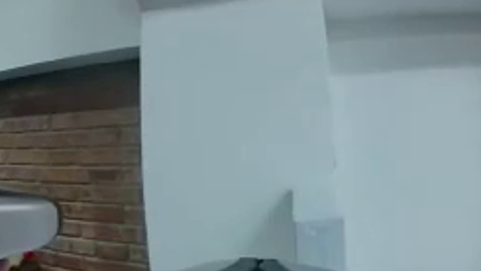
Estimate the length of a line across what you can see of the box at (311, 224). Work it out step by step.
True size: about 5.5 cm
Opposite edges: (294, 226), (343, 223)
Size in the image = sqrt((343 - 294)^2 + (226 - 223)^2) = 49 px
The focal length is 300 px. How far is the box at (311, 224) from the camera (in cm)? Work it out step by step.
Distance from the camera = focal length * true size / size in the image = 300 * 5.5 / 49 = 33.7 cm
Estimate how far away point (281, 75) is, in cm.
59.3
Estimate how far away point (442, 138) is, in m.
0.715
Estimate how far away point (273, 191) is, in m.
0.574
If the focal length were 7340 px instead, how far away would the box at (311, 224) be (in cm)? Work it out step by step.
Distance from the camera = focal length * true size / size in the image = 7340 * 5.5 / 49 = 823.9 cm
